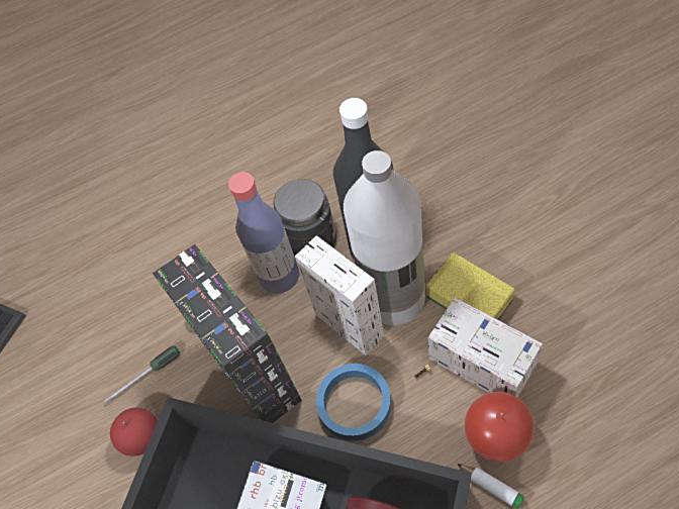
What depth would a depth sensor at the camera report for the screwdriver at 154,365 (inches)? The depth is 39.2 in.
Depth to the box at 342,294, please. [inches] I'd estimate 33.5 in.
Quick one: depth of the point at 176,153 (inches)? 47.4 in or so.
How far is the screwdriver at 154,365 away from the point at 172,343 (inches)? approx 1.7 in
Give me the range from the camera to the point at 386,431. [inches] 36.5 in.
How far is the sponge at 469,287 from where the picture was taken (inches)? Depth: 38.4 in.
